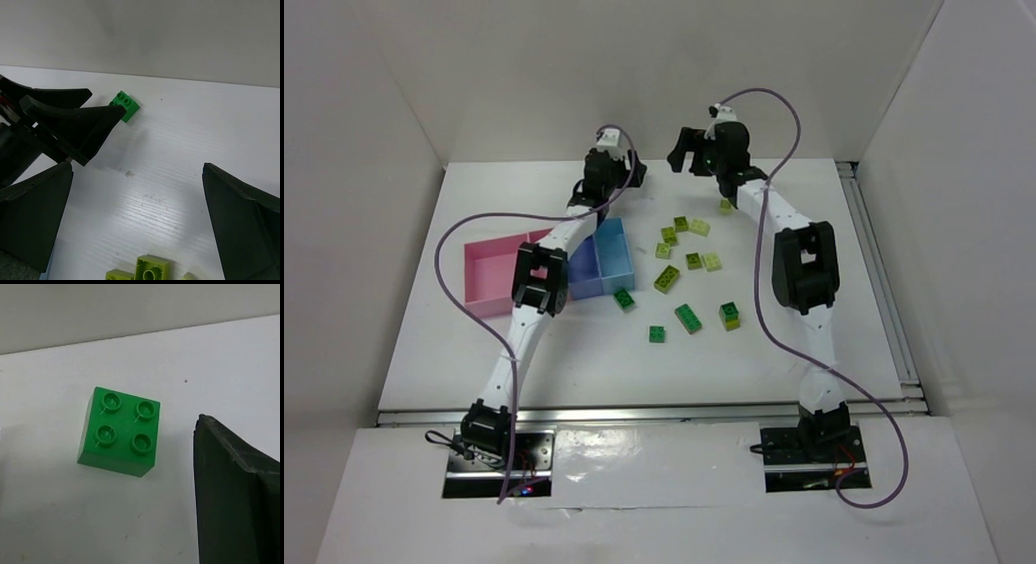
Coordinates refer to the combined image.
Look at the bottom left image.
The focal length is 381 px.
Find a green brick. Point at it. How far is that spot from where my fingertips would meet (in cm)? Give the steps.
Where the fingertips would meet: at (81, 428), depth ≈ 14.9 cm
Green brick: at (119, 431), depth ≈ 16.3 cm
Ahead = object depth - fingertip depth = 16.3 - 14.9 = 1.4 cm
Right of the fingertips ≈ 1.6 cm
Down from the fingertips ≈ 0.3 cm
Total distance = √(ahead² + right² + down²) = √(1.4² + 1.6² + 0.3²) = 2.1 cm
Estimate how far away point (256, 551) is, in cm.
7.9
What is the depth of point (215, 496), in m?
0.112
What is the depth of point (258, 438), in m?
0.197
